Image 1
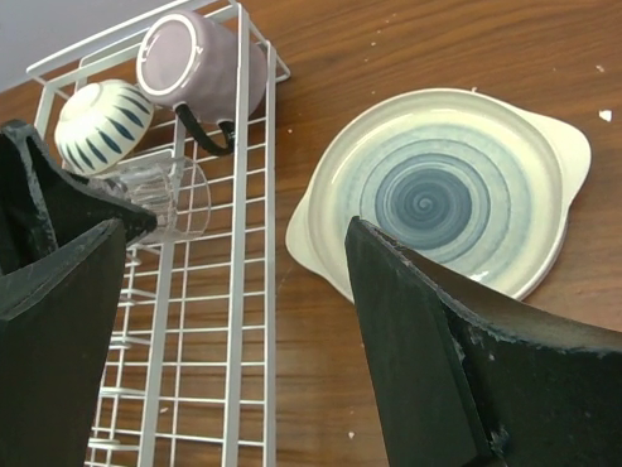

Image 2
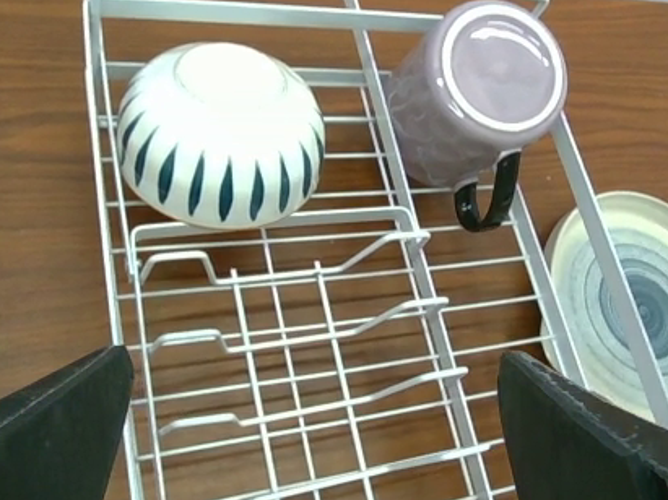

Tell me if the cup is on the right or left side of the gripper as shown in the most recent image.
right
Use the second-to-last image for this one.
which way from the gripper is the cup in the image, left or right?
left
